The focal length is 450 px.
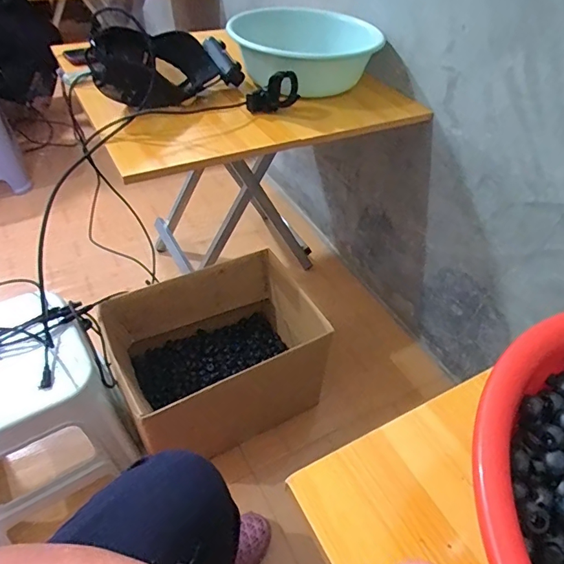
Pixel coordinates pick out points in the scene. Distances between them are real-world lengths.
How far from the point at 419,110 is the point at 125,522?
0.847 meters

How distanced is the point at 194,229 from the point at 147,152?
58.2 cm

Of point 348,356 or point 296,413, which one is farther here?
point 348,356

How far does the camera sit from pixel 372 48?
3.026ft

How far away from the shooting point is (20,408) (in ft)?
2.071

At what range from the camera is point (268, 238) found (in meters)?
1.376

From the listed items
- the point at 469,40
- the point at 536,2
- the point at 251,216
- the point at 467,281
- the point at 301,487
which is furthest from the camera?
the point at 251,216

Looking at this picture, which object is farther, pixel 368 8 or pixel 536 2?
pixel 368 8

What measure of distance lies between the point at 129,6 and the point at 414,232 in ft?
5.409

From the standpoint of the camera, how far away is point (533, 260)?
793 millimetres

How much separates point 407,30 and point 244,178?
461 mm

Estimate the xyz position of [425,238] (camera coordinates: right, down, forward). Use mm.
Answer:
(329, -100, 1028)

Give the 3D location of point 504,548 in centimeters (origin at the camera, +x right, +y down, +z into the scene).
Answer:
(11.1, 13.3, 22.4)

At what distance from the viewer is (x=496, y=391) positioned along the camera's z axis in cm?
28.7

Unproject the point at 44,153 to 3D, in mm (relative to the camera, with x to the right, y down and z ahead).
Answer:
(-906, -490, 1713)

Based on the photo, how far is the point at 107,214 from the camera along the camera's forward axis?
1.434m

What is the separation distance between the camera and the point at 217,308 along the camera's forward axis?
1000 mm

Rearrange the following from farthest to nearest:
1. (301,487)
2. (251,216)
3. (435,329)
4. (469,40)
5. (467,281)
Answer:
(251,216)
(435,329)
(467,281)
(469,40)
(301,487)

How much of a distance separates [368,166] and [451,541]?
993 mm

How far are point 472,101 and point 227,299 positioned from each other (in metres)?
0.621

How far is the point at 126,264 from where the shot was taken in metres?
1.259

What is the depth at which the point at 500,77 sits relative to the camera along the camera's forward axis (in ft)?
2.490

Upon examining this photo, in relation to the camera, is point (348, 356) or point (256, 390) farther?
point (348, 356)
